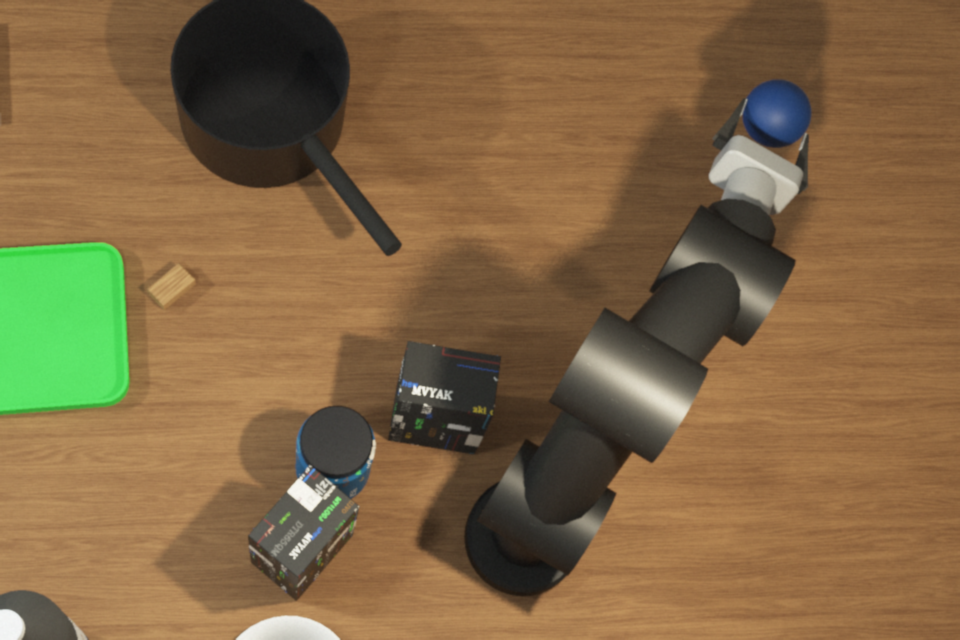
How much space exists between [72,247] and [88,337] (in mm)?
105

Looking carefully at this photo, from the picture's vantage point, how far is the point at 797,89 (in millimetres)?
1657

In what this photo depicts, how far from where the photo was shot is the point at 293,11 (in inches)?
71.88

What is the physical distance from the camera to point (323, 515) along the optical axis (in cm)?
157.0

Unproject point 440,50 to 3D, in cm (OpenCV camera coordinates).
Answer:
(-4.8, -33.0, 193.0)

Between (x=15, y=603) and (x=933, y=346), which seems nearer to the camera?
(x=15, y=603)

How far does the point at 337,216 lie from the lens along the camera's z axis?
184.6cm

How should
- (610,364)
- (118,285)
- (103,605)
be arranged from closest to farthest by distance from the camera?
(610,364)
(103,605)
(118,285)

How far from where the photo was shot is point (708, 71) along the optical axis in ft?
6.45

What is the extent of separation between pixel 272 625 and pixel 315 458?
0.647 feet

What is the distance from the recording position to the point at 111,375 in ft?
5.75

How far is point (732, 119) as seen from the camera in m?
1.64

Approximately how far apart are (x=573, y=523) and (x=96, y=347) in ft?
1.94

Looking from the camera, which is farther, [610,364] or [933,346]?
[933,346]

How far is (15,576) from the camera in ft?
5.49

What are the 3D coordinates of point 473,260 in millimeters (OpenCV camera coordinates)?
(-8, -70, 1849)

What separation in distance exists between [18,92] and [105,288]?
26.7cm
